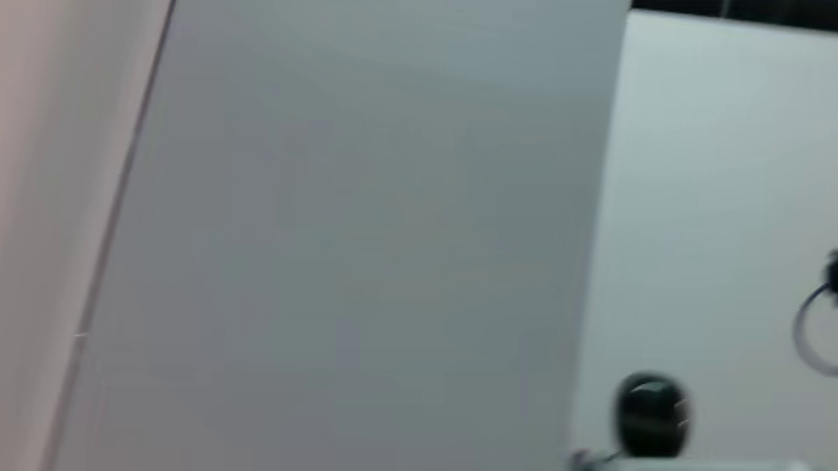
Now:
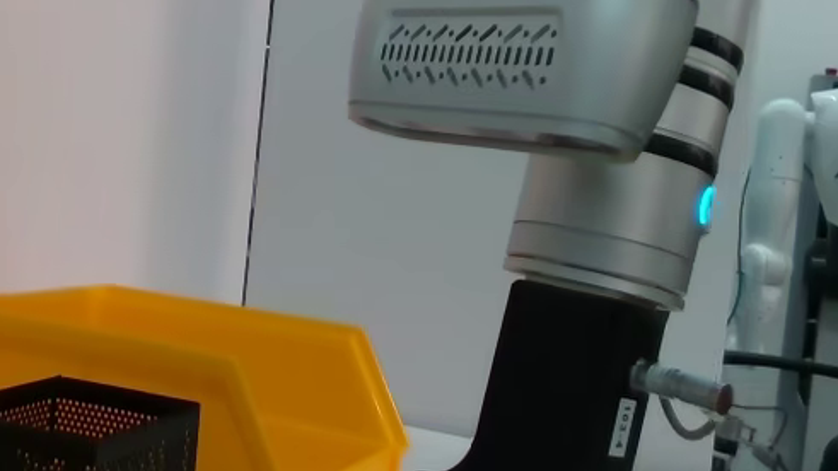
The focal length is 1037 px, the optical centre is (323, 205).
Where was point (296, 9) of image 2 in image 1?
[96, 373]
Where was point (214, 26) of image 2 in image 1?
[3, 385]
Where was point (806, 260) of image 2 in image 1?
out of view
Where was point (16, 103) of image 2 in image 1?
out of view
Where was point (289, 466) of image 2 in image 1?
out of view
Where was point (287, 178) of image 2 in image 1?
out of view
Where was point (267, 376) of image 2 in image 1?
out of view
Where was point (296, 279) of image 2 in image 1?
out of view
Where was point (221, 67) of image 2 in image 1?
[0, 431]
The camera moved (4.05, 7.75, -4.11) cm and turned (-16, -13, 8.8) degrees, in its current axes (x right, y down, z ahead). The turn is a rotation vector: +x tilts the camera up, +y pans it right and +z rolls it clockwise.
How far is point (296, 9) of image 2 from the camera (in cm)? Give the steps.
Same point in image 1: (96, 373)
Lens distortion: small
Without the rotation = (96, 373) rotated by (16, 13, -8.8) degrees = (342, 95)
Parallax in y = 95 - 9 = 86 px
Pixels from centre = 95 - 205 = -110 px
Depth = (focal length * move down - pixels from centre * move ahead) / parallax = (1037 * 7.75 - (-110) * (-4.11)) / 86 = (8036.75 - 452.1) / 86 = 7584.65 / 86 = 88.2 cm
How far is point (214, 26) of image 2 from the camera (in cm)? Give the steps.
Same point in image 1: (3, 385)
Lens distortion: small
Without the rotation = (3, 385) rotated by (16, 13, -8.8) degrees = (258, 119)
Parallax in y = 119 - 26 = 93 px
Pixels from centre = 119 - 205 = -86 px
Depth = (focal length * move down - pixels from centre * move ahead) / parallax = (1037 * 7.75 - (-86) * (-4.11)) / 93 = (8036.75 - 353.46) / 93 = 7683.29 / 93 = 82.6 cm
